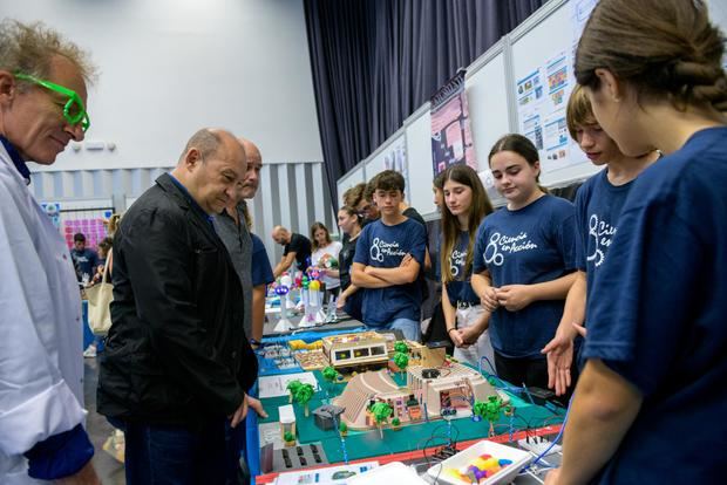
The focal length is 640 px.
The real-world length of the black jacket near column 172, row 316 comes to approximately 0.60 m.
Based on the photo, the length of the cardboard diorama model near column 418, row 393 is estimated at 0.38 m.
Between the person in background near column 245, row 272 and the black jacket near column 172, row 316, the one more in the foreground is the black jacket.
